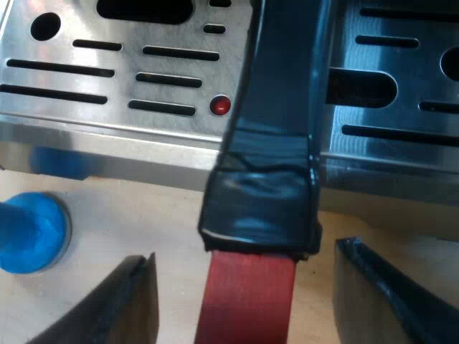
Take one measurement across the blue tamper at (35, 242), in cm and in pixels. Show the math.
True span: about 4.8 cm
Edge pixels: (35, 192), (35, 271)
Span in the image = 271 - 192 = 79 px
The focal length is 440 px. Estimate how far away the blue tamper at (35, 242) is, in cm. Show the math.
Distance from the camera = focal length * true span / span in the image = 440 * 4.8 / 79 = 26.7 cm
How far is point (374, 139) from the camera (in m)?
0.204
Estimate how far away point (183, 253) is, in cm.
26.3
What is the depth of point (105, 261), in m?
0.270
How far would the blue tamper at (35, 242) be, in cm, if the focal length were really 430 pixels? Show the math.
Distance from the camera = focal length * true span / span in the image = 430 * 4.8 / 79 = 26.1 cm
